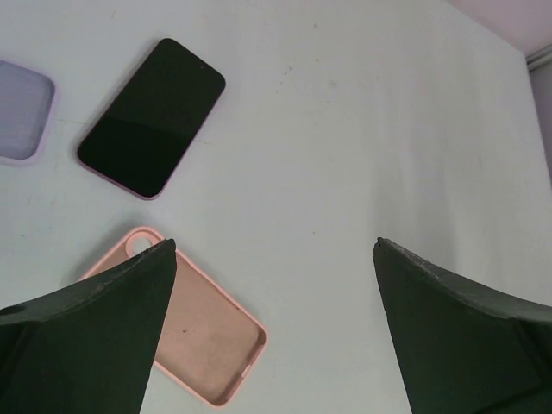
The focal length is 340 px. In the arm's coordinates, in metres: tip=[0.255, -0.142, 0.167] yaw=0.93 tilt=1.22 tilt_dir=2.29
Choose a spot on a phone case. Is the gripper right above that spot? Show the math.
Phone case: at (211, 342)
Spot straight below the gripper: (182, 274)
Error right in the picture ≈ 0.028 m
Error up in the picture ≈ -0.055 m
Picture right, in the arm's axes = (cos(yaw), sin(yaw)) = (cos(0.93), sin(0.93)) = (0.598, 0.802)
Picture up, in the arm's axes = (-sin(yaw), cos(yaw)) = (-0.802, 0.598)
Move = error right * picture right + error up * picture up = 0.028 * (0.598, 0.802) + (-0.055) * (-0.802, 0.598) = (0.061, -0.010) m
New position = tip + move = (0.255, -0.142) + (0.061, -0.010) = (0.316, -0.152) m
Distance to move = sqrt(0.061^2 + (-0.010)^2) = 0.062 m
Lined up (within 0.02 m)? 0.062 >= 0.02, so no
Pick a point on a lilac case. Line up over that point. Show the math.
Lilac case: at (28, 92)
Spot straight below the gripper: (182, 274)
Error right in the picture ≈ -0.127 m
Error up in the picture ≈ 0.129 m
Picture right, in the arm's axes = (cos(yaw), sin(yaw)) = (cos(0.93), sin(0.93)) = (0.598, 0.802)
Picture up, in the arm's axes = (-sin(yaw), cos(yaw)) = (-0.802, 0.598)
Move = error right * picture right + error up * picture up = -0.127 * (0.598, 0.802) + 0.129 * (-0.802, 0.598) = (-0.179, -0.025) m
New position = tip + move = (0.255, -0.142) + (-0.179, -0.025) = (0.076, -0.167) m
Distance to move = sqrt((-0.179)^2 + (-0.025)^2) = 0.181 m
Lined up before moving (within 0.02 m)? 0.181 >= 0.02, so no
